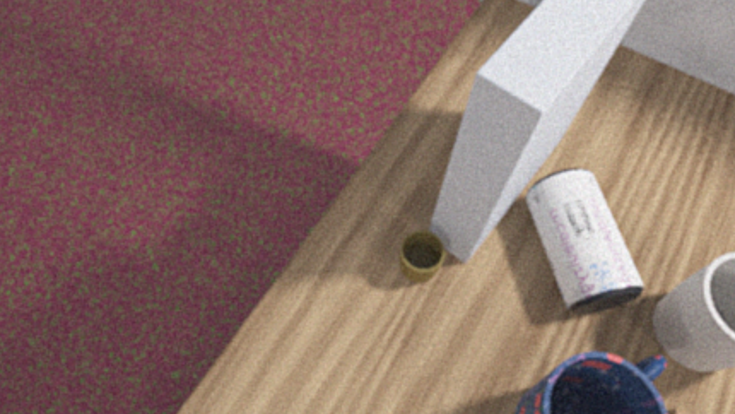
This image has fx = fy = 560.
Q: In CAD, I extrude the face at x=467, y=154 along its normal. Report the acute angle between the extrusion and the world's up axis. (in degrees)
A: 90 deg.
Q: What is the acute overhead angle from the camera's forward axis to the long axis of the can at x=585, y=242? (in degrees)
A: 14 deg.
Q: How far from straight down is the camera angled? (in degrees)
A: 26 deg.
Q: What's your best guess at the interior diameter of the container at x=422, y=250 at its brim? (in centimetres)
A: 4 cm.
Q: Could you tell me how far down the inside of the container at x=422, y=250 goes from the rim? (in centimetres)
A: 4 cm.
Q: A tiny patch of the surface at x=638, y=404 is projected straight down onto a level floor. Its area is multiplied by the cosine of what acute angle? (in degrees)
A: 87 deg.
